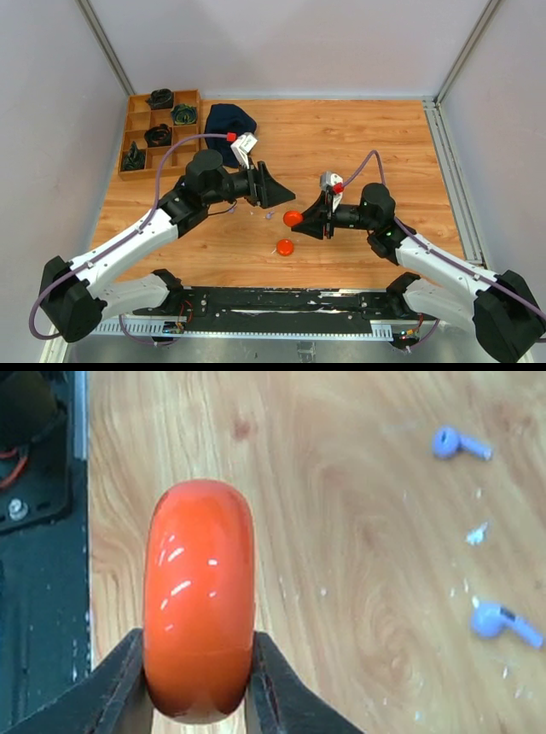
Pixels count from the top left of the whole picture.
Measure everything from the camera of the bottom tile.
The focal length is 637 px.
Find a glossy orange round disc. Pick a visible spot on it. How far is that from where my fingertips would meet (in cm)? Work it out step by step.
Where the fingertips would meet: pixel (200, 647), depth ≈ 14.9 cm
Glossy orange round disc: pixel (199, 597), depth ≈ 11.0 cm
Ahead = object depth − fingertip depth = 11.0 − 14.9 = -3.9 cm
Right of the fingertips ≈ 0.1 cm
Down from the fingertips ≈ -1.4 cm
Distance = √(ahead² + right² + down²) = √((-3.9)² + 0.1² + (-1.4)²) = 4.1 cm
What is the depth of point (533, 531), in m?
0.329
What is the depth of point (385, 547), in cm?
35.0
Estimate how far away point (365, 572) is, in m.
0.345
